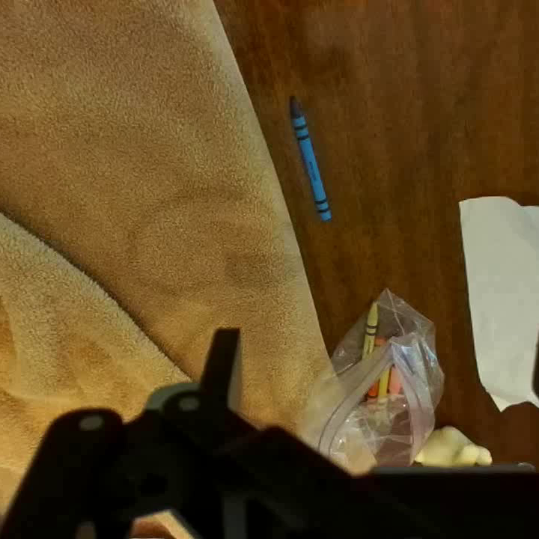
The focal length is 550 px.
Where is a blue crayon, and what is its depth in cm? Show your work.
Pixel: (299, 122)
Opposite edges: (291, 96), (327, 220)
Size in the image = √((327 - 291)² + (220 - 96)²) = 129 px
Real size ≈ 8.5 cm
Depth = focal length · real size / size in the image = 550 · 8.5 / 129 = 36.2 cm
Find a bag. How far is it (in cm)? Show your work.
Pixel: (369, 431)
Opposite edges: (331, 357), (434, 421)
Size in the image = √((434 - 331)² + (421 - 357)²) = 121 px
Real size ≈ 9.2 cm
Depth = focal length · real size / size in the image = 550 · 9.2 / 121 = 41.8 cm
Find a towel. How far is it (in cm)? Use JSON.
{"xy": [60, 111], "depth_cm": 34.0}
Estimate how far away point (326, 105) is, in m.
0.347
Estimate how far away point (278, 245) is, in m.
0.388
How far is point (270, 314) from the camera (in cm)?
40.9
